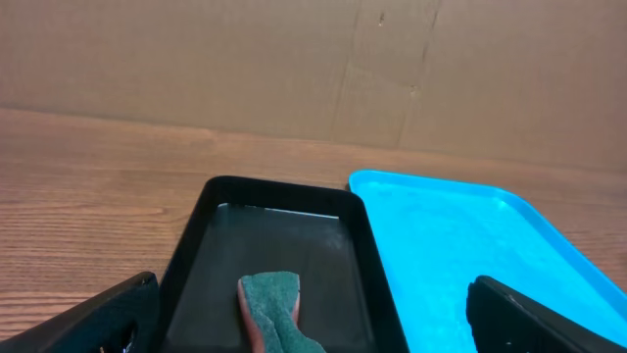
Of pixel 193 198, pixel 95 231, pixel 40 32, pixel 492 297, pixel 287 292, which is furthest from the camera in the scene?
pixel 40 32

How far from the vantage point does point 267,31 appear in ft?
1.74

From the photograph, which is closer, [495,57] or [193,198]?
[193,198]

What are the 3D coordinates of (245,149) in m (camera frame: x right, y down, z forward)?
(-0.119, -0.048, 0.544)

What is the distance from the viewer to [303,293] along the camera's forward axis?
0.995ft

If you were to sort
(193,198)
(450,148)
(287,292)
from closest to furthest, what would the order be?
(287,292), (193,198), (450,148)

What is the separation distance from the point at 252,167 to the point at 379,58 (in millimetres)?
303

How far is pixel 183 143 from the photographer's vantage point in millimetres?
523

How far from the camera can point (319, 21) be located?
0.53 m

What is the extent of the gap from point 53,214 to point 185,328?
0.21m

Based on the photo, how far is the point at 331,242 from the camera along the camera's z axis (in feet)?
1.22

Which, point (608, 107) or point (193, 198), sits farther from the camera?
point (608, 107)

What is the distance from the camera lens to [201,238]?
33.7cm

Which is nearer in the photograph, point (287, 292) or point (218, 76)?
point (287, 292)

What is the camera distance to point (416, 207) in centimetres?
47.3

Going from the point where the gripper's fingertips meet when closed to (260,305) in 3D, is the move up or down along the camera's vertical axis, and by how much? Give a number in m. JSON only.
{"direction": "down", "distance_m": 0.070}

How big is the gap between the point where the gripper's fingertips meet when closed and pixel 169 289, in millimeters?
206

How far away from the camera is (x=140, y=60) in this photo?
0.52 metres

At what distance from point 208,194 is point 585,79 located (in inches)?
30.32

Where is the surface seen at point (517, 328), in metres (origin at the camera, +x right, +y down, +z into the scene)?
(0.047, 0.035, 0.073)

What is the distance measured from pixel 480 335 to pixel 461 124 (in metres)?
0.65

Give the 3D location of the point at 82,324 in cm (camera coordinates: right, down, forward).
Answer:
(-4.7, 3.0, 6.4)

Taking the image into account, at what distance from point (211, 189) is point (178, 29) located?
303 millimetres

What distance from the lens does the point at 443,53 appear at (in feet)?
1.92

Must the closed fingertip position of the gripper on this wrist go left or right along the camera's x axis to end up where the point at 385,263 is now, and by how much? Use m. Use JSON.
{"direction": "right", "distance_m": 0.080}

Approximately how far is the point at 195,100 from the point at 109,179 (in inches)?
8.66

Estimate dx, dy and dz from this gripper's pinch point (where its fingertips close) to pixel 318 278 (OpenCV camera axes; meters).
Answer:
(0.005, 0.069, 0.227)
